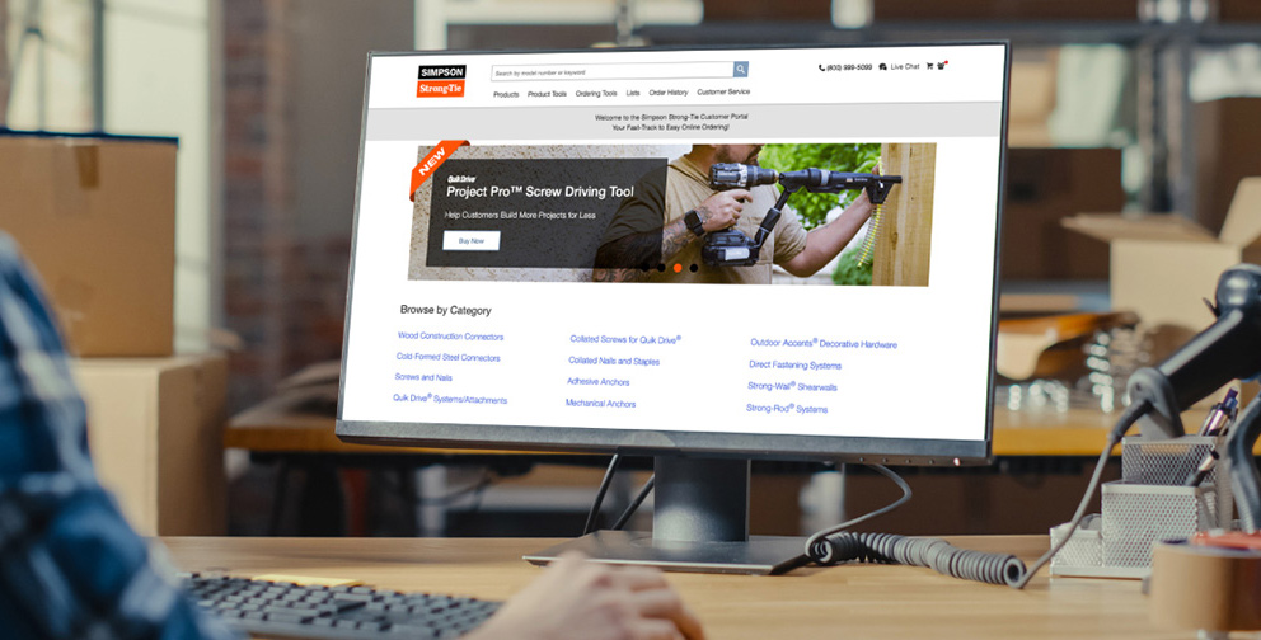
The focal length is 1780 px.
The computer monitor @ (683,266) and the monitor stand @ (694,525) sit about 0.25 m from each other.
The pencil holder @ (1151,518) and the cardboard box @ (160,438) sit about 1.22 m from each other.
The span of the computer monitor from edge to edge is 0.58 m.
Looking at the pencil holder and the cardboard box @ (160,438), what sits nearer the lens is the pencil holder.
